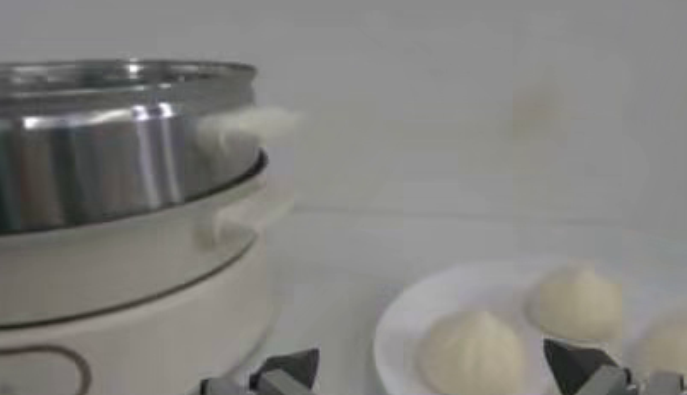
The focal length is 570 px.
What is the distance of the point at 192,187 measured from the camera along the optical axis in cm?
36.2

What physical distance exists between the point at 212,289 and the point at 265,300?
2.97 inches

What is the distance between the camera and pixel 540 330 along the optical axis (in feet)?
1.566

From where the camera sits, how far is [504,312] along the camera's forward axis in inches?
19.93

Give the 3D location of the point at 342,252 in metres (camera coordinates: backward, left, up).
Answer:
(-0.660, -0.001, -0.064)

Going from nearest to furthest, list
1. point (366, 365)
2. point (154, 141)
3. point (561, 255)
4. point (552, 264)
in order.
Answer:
point (154, 141)
point (366, 365)
point (552, 264)
point (561, 255)

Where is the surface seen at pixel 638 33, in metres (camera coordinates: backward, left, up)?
(-0.641, -0.350, 0.195)

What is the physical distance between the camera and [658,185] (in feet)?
2.229

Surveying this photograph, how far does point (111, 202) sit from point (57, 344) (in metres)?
0.090

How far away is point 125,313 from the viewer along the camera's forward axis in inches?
13.99

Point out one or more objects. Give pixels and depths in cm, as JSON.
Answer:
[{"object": "baozi", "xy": [475, 356], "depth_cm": 39.9}]

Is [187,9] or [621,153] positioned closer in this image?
[621,153]

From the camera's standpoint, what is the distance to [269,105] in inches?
30.22

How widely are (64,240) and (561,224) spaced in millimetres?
598

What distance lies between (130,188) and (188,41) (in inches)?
19.05

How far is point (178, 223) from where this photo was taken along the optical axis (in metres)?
0.359

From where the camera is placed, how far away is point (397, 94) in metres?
0.726

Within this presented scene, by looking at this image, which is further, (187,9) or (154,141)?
(187,9)
